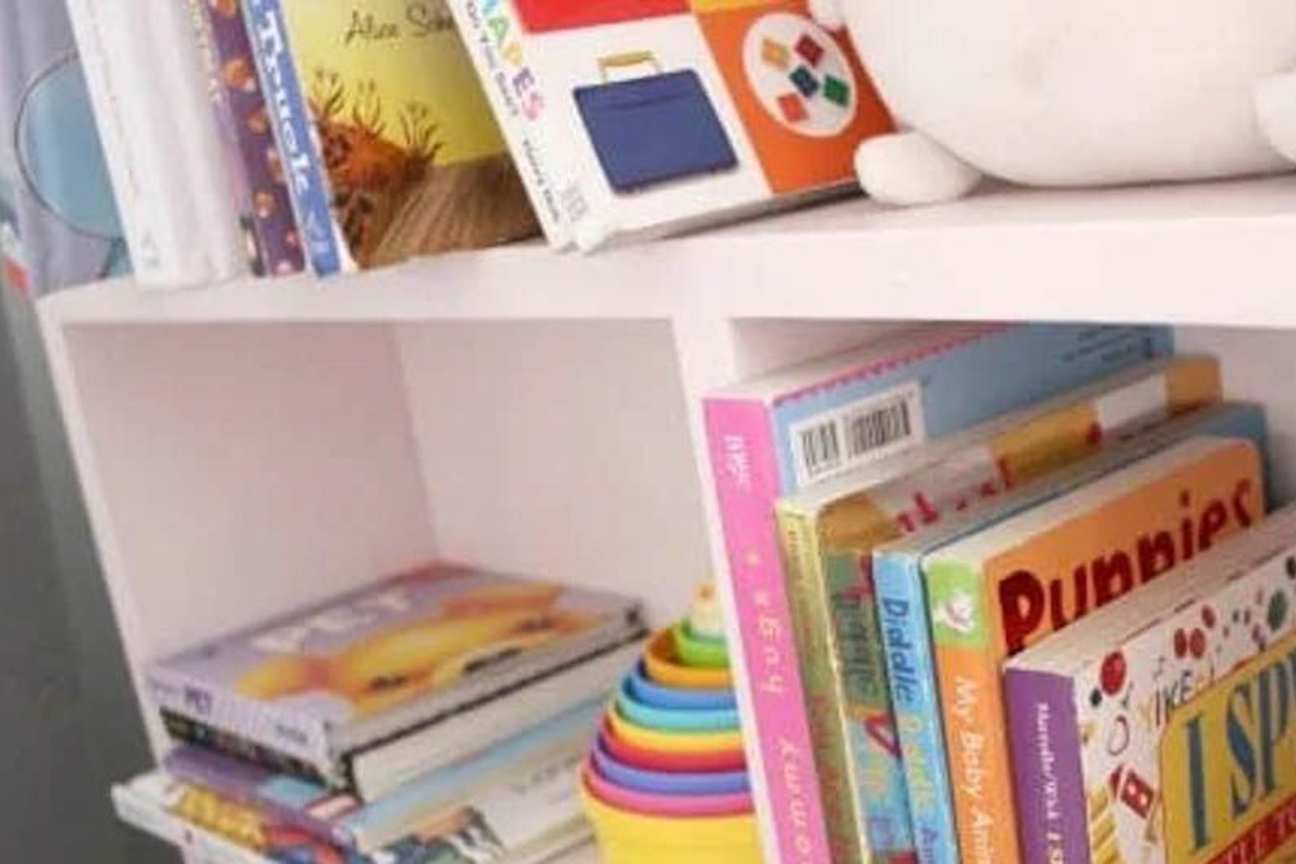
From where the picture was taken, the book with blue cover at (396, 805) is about 120.5 centimetres away.
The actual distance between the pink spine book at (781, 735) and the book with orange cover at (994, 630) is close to 10.0 centimetres.
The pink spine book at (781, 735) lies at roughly 92.2 centimetres from the camera.
